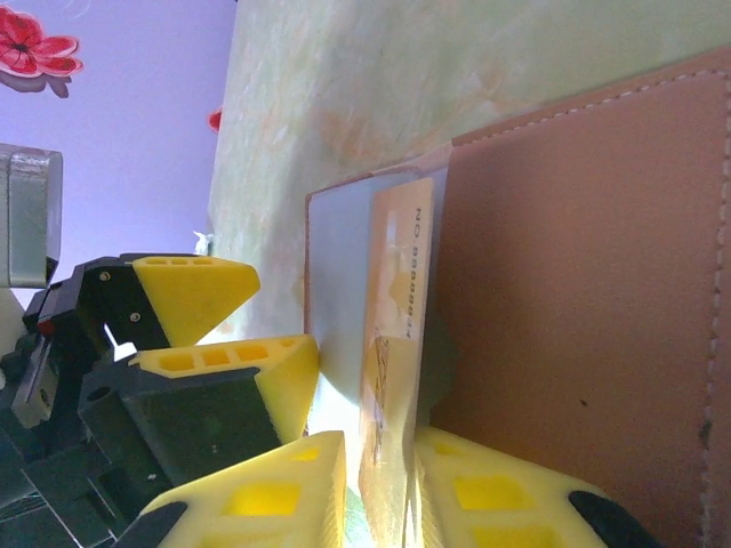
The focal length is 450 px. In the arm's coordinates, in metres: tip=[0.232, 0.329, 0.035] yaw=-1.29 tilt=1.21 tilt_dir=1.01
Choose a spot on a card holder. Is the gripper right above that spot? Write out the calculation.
Card holder: pixel (571, 285)
Where the gripper would land: (379, 448)
Offset right in the image ≈ 0.035 m
Offset up in the image ≈ 0.028 m
Image right, in the arm's axes = (cos(yaw), sin(yaw)) = (cos(-1.29), sin(-1.29)) = (0.277, -0.961)
Image up, in the arm's axes = (-sin(yaw), cos(yaw)) = (0.961, 0.277)
Move = offset right · image right + offset up · image up = 0.035 · (0.277, -0.961) + 0.028 · (0.961, 0.277) = (0.037, -0.026) m
Goal = tip + move = (0.232, 0.329) + (0.037, -0.026) = (0.269, 0.303) m
Distance to move = √(0.037² + (-0.026)²) = 0.045 m
Lined up (within 0.02 m)? 0.045 ≥ 0.02, so no
